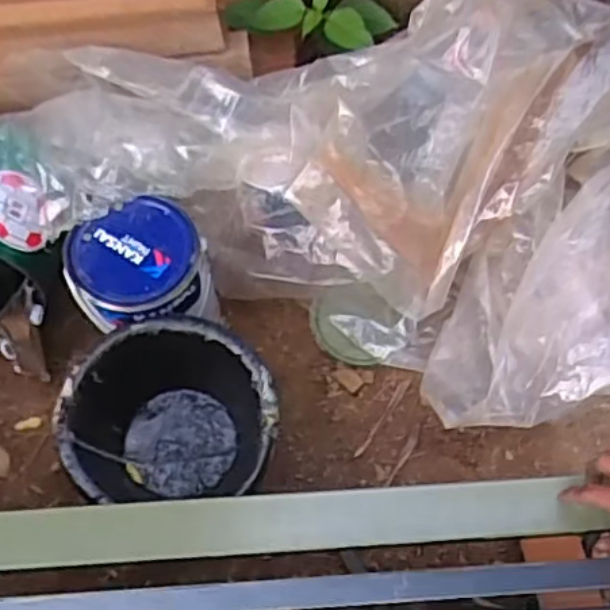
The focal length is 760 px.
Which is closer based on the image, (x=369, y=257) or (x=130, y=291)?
(x=130, y=291)

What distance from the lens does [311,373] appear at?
1116 mm

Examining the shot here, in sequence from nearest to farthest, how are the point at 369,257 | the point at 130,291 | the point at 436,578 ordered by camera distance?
the point at 436,578
the point at 130,291
the point at 369,257

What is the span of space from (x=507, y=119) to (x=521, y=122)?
0.04 m

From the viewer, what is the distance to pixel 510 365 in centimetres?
94.6

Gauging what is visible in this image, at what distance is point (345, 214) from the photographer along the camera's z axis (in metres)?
1.01

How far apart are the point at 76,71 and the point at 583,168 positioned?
2.323ft

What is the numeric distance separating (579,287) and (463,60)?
0.32m

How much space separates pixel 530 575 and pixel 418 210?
48.6 cm

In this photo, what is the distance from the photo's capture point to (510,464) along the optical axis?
1045 millimetres

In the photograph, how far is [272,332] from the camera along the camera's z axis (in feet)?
3.75

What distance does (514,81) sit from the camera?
1.04 m

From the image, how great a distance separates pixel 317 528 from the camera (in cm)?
74.7

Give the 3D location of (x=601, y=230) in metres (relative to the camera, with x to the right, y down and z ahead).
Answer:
(0.389, -0.097, 0.983)

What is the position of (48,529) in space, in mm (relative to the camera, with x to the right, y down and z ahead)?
(-250, 222, 753)

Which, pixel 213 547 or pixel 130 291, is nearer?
pixel 213 547

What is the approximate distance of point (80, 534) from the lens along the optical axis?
74.8 cm

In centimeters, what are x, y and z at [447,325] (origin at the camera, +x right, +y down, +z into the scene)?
(20.9, 3.1, 110.2)

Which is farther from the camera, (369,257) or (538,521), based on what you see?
(369,257)

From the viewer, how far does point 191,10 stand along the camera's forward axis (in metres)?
1.05

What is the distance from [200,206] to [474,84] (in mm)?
421

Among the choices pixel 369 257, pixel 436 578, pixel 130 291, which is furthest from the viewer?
pixel 369 257

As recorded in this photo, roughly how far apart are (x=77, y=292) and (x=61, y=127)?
232mm
